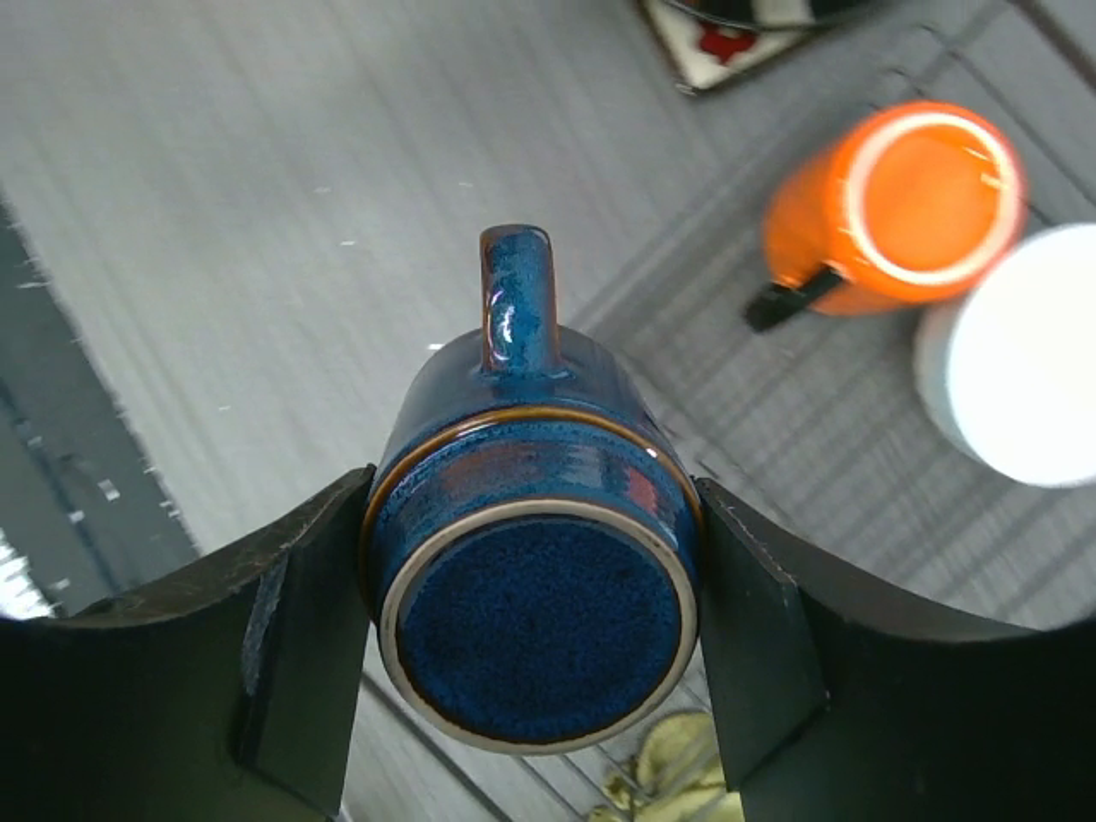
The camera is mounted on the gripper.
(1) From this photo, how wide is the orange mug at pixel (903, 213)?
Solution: I'd put it at 7.9 cm.
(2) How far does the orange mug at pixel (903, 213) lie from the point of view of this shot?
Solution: Looks like 27.8 cm.
